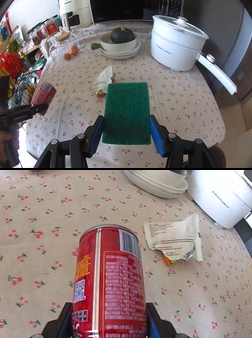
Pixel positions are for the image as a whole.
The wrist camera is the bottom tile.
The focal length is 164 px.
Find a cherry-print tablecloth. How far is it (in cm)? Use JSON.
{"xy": [9, 258], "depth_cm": 18.2}
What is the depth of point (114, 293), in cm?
9.2
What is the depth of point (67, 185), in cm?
27.7
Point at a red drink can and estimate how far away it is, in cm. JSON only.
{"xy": [113, 284], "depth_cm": 9.4}
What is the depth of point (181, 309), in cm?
22.3
